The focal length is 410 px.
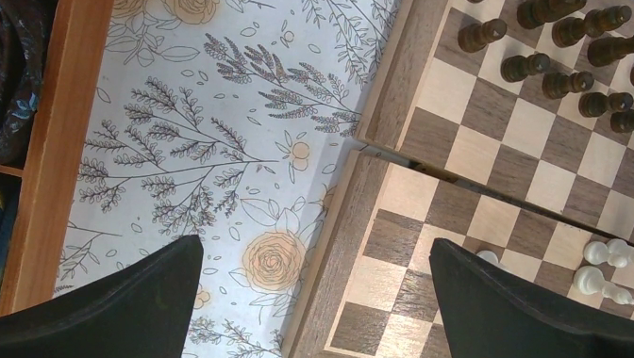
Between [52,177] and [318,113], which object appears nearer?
[52,177]

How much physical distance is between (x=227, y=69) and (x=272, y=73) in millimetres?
26

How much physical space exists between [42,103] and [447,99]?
0.205 meters

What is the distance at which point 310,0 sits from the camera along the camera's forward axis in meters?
0.242

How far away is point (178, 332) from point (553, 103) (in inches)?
9.82

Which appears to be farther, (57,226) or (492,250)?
(492,250)

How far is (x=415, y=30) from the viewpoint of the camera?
232 millimetres

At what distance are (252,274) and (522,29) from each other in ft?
0.730

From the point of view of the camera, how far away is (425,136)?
237 mm

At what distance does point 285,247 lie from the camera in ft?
0.839

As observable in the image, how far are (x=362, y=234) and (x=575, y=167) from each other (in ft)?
0.492

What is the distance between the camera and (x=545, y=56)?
0.718 feet

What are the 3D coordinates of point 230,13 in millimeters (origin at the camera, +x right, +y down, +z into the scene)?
(-49, -94, 235)

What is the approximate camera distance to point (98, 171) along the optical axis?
0.756 ft

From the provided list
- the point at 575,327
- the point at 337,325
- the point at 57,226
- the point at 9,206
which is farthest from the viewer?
the point at 337,325

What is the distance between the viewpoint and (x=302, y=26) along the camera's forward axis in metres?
0.243

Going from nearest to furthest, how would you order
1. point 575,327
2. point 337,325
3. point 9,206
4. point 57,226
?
1. point 575,327
2. point 9,206
3. point 57,226
4. point 337,325

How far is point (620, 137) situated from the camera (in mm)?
265

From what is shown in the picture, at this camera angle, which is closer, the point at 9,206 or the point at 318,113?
the point at 9,206

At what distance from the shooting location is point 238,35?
237mm

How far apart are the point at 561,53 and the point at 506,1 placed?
0.050 m

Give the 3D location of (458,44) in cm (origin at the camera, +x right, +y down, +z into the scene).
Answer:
(8.2, -7.8, 23.6)

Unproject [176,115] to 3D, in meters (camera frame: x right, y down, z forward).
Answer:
(-0.080, -0.036, 0.235)
